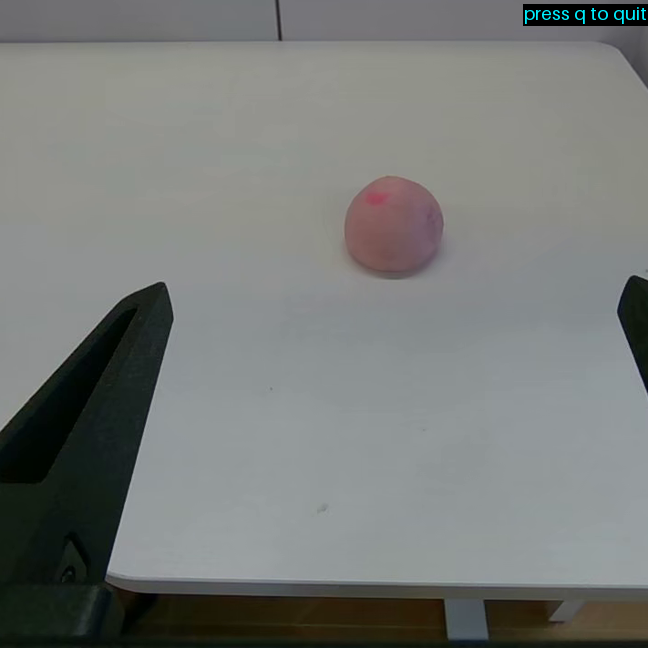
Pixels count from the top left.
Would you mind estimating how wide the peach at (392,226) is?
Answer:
Probably around 6.2 centimeters.
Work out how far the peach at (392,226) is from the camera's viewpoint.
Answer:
34.9 centimeters from the camera.
